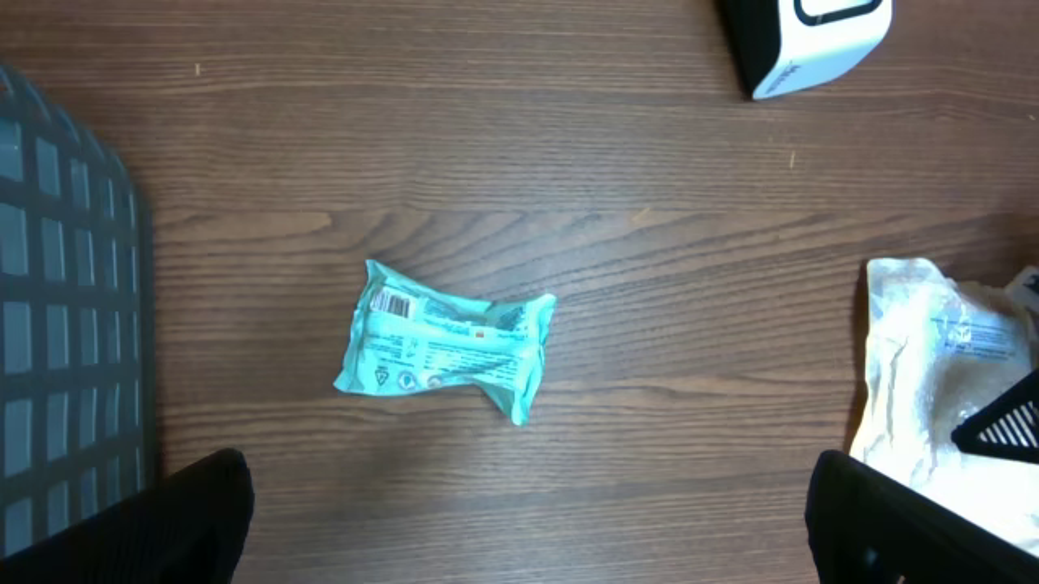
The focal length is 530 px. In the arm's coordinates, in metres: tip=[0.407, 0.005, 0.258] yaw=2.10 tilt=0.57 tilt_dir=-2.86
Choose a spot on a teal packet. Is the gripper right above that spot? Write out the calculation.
Teal packet: pixel (434, 339)
Spot straight below the gripper: (458, 384)
Offset right in the picture ≈ -0.015 m
Offset up in the picture ≈ 0.027 m
Picture right, in the arm's axes = (cos(yaw), sin(yaw)) = (cos(2.10), sin(2.10)) = (-0.505, 0.863)
Picture up, in the arm's axes = (-sin(yaw), cos(yaw)) = (-0.863, -0.505)
Move = offset right · picture right + offset up · picture up = -0.015 · (-0.505, 0.863) + 0.027 · (-0.863, -0.505) = (-0.016, -0.027) m
Target = tip + move = (0.407, 0.005) + (-0.016, -0.027) = (0.391, -0.022) m
Length of the move = √((-0.016)² + (-0.027)²) = 0.031 m
Lined up (within 0.02 m)? 0.031 ≥ 0.02, so no
